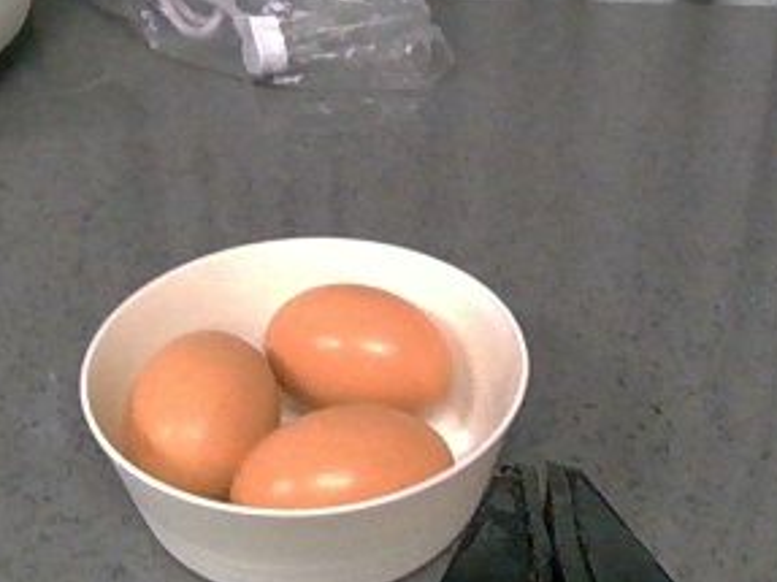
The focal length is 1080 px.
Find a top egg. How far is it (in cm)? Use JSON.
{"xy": [345, 345], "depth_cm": 31.5}
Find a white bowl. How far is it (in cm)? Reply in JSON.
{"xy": [350, 548], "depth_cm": 25.8}
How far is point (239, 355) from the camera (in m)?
0.304
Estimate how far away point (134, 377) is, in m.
0.303
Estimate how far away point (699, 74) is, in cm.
59.8
